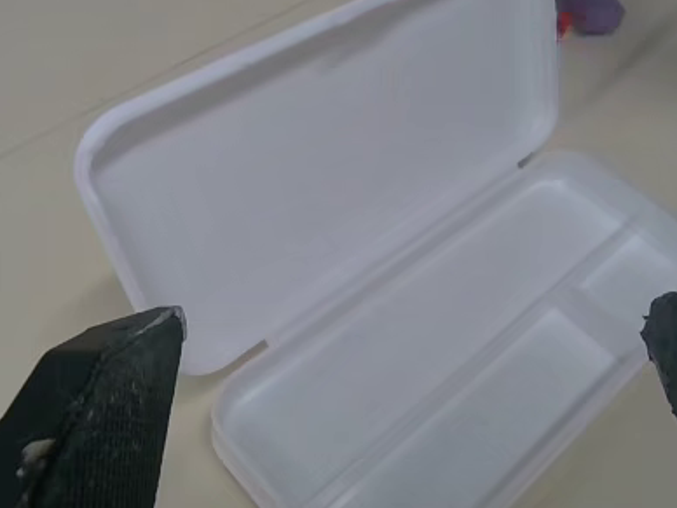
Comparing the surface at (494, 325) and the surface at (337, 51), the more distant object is the surface at (494, 325).
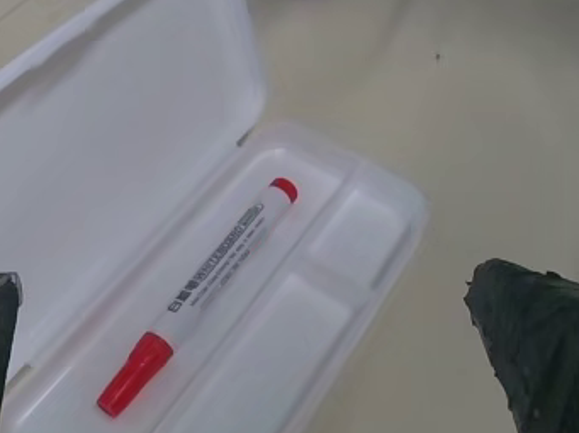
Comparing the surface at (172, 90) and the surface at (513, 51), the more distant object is the surface at (513, 51).
